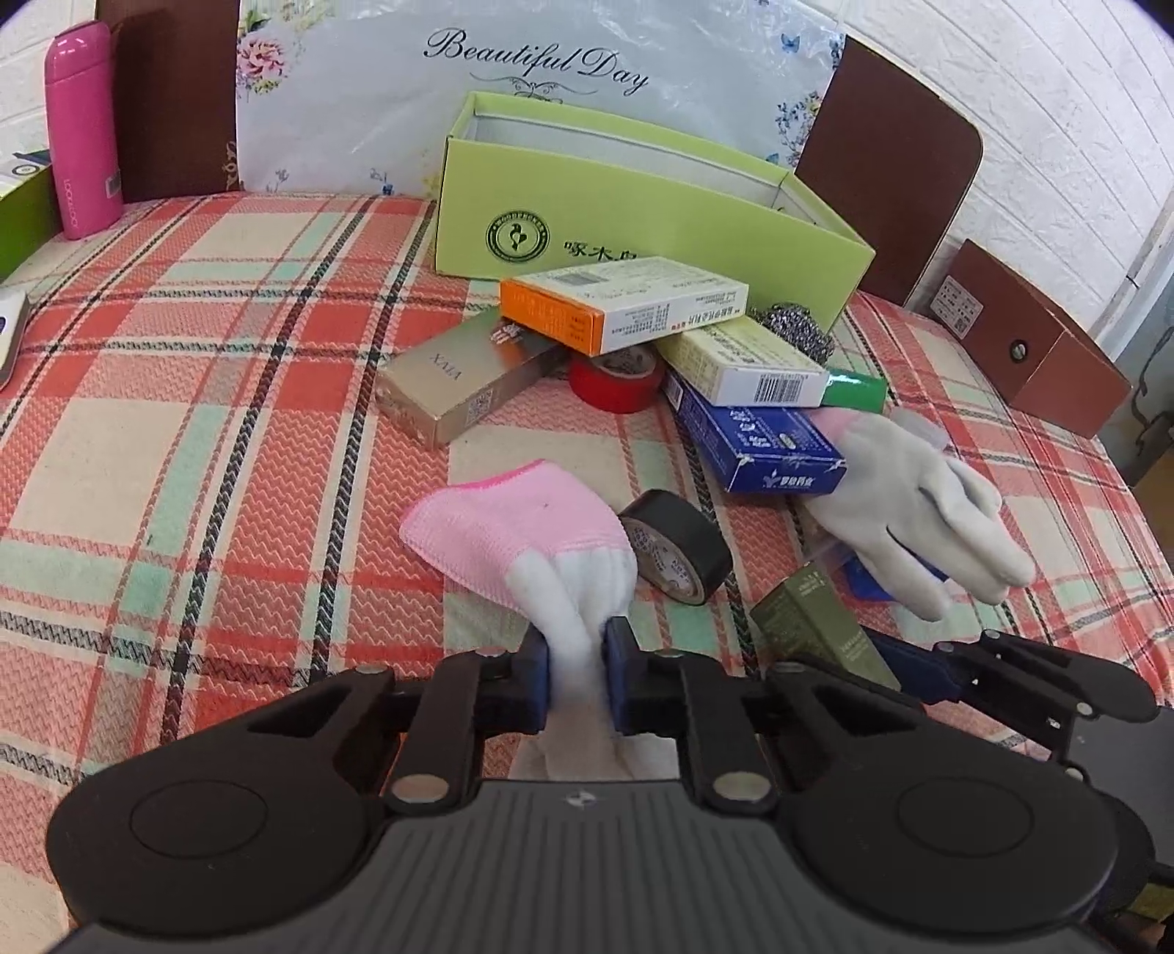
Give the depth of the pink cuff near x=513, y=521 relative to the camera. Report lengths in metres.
Somewhere near 0.173m.
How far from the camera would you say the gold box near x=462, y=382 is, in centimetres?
Maybe 22.3cm.
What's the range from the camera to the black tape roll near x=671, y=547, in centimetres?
19.1cm, roughly.
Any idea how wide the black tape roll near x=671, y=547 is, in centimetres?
That'd be about 4.5cm.
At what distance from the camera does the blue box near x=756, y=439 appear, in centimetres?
About 21.9cm.
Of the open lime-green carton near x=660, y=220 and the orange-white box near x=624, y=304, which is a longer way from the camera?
That's the open lime-green carton.
